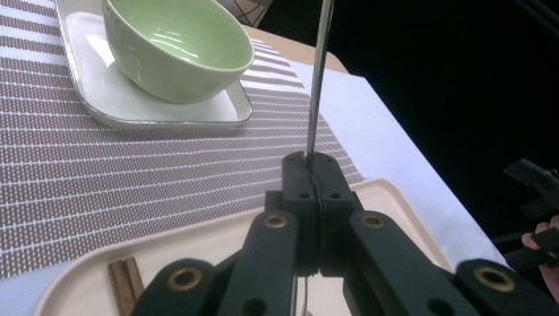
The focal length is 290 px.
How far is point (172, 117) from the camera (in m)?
0.248
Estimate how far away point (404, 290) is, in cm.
5.0
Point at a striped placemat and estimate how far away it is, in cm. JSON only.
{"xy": [103, 186], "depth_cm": 18.3}
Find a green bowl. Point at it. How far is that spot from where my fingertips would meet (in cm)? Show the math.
Where the fingertips would meet: pixel (304, 176), depth: about 11.4 cm
Green bowl: pixel (181, 45), depth: about 28.4 cm
Ahead = object depth - fingertip depth = 28.4 - 11.4 = 17.0 cm
Right of the fingertips: about -10.8 cm
Down from the fingertips: about -12.0 cm
Total distance = sqrt(ahead^2 + right^2 + down^2) = sqrt(17.0^2 + (-10.8)^2 + (-12.0)^2) = 23.4 cm
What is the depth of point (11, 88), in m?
0.185
